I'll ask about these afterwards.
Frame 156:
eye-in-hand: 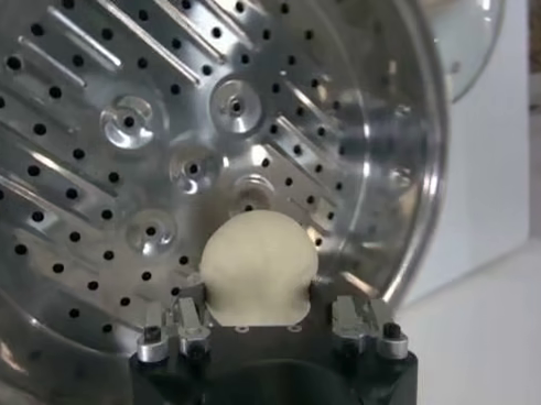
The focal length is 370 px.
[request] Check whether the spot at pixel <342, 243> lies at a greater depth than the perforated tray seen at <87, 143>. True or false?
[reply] true
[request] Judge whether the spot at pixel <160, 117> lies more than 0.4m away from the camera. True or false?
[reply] false
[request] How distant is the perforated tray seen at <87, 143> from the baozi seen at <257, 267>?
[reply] 0.135m
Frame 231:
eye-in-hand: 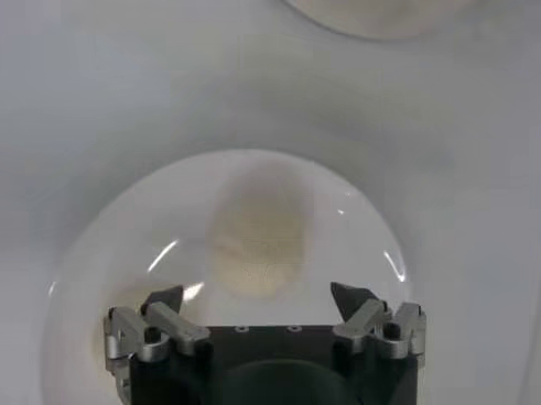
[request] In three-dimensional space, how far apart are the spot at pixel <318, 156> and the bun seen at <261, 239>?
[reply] 0.091m
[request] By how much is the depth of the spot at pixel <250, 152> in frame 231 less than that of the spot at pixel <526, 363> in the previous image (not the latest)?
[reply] 0.124m
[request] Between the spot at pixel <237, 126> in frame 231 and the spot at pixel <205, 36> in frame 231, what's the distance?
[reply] 0.077m
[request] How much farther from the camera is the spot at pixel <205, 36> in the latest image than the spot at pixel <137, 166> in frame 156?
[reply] 0.058m
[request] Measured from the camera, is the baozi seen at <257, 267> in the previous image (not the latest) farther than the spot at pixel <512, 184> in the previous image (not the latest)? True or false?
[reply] false
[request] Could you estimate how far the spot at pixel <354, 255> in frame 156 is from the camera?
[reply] 0.277m
